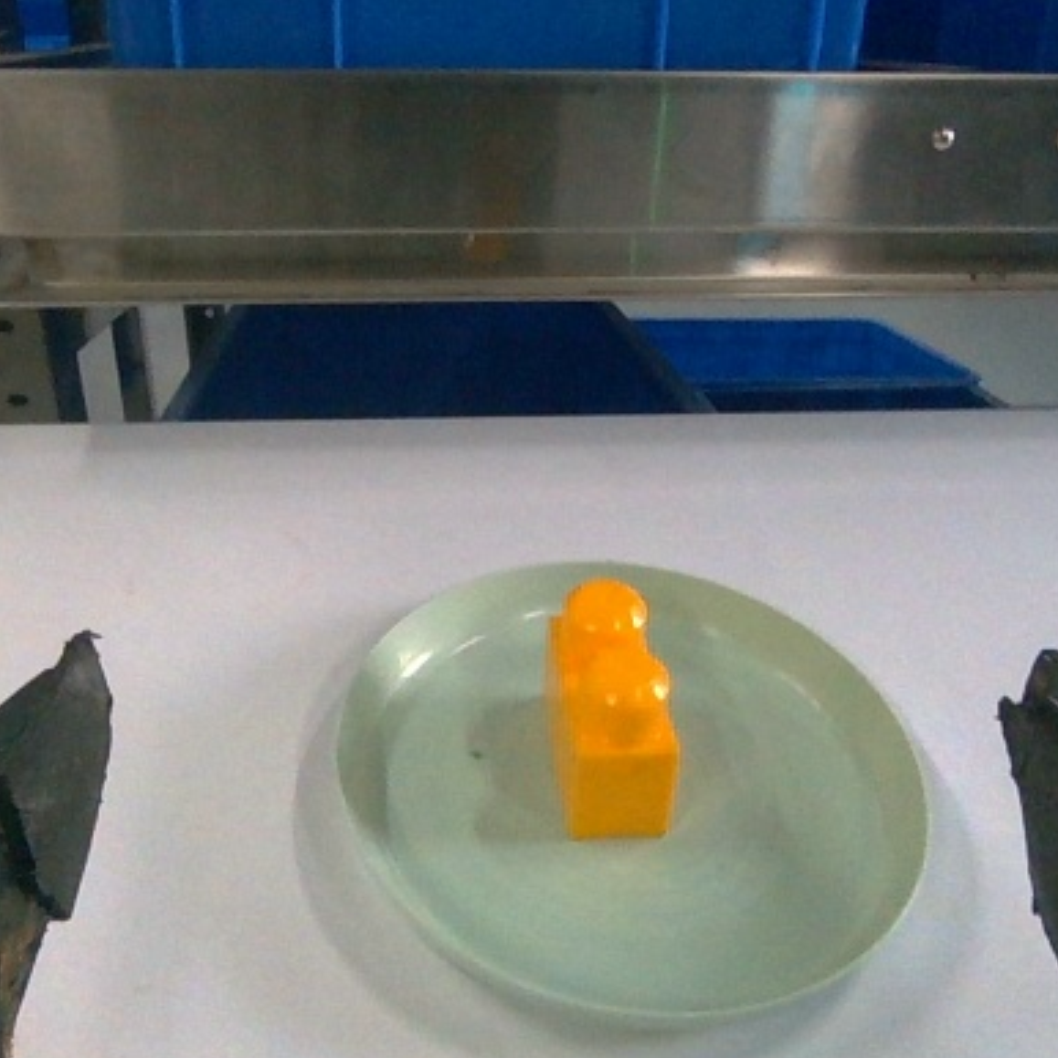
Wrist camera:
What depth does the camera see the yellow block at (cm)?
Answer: about 31.0 centimetres
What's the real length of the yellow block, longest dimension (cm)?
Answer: about 7.7 centimetres
